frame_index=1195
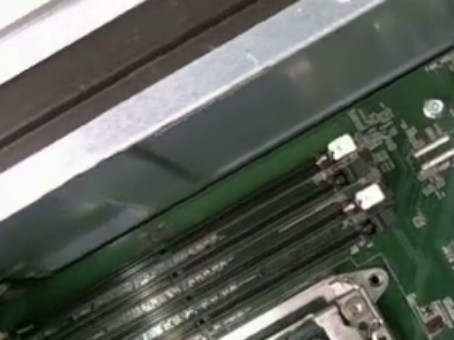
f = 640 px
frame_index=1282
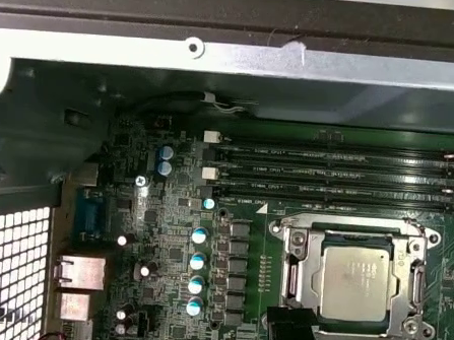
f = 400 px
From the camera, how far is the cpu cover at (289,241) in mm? 233 millimeters.
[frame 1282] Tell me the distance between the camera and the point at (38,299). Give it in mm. 204 millimeters.
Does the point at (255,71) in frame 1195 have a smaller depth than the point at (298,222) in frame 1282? Yes.
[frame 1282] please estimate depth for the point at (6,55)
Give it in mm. 95 millimeters.
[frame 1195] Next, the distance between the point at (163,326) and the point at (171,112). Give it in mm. 161 millimeters.
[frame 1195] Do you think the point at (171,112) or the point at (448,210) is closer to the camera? The point at (171,112).
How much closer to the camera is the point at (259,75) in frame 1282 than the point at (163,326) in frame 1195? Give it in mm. 156 millimeters.
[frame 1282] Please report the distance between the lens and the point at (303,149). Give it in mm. 236 millimeters.
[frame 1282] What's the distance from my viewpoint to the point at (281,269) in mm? 238 millimeters.
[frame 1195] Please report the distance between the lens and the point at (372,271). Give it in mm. 238 millimeters.
